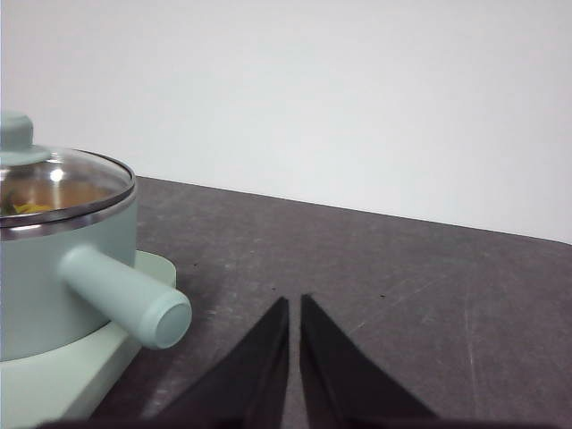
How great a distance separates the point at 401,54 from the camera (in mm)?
647

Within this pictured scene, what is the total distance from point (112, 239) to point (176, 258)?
236mm

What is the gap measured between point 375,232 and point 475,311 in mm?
220

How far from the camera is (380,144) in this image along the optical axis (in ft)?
2.30

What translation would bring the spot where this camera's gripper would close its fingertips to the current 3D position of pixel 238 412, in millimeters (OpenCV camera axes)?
(-10, 4, -56)

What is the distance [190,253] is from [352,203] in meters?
0.34

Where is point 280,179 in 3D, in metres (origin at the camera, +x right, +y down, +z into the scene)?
(-0.024, -0.064, 0.751)

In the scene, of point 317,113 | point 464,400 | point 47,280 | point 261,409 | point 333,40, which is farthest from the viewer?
point 317,113

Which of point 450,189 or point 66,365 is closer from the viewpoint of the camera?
point 66,365

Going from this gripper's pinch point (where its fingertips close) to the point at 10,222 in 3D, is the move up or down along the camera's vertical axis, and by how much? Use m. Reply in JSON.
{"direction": "up", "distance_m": 0.025}

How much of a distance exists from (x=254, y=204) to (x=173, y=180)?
7.24 inches

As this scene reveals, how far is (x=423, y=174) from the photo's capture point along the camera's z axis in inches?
27.97

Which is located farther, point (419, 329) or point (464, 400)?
point (419, 329)

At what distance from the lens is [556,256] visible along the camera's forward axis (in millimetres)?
660

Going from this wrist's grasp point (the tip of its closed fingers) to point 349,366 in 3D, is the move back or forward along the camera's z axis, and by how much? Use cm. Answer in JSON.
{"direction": "back", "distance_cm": 4.3}

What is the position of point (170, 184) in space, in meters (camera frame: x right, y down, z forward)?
(-0.230, -0.054, 0.756)

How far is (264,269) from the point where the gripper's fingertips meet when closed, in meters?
0.38

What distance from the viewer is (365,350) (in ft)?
1.24

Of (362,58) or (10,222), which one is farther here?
(362,58)

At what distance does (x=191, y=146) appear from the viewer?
0.75m

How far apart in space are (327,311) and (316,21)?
46.7cm

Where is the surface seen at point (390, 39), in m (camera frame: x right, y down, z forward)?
(0.154, -0.275, 0.642)

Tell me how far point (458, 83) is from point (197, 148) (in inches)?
18.26

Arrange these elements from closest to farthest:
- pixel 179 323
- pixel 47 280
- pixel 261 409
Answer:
pixel 261 409 < pixel 179 323 < pixel 47 280

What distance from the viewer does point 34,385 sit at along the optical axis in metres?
0.23

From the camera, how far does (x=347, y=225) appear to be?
669 millimetres

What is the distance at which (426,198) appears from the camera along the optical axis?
0.72 metres
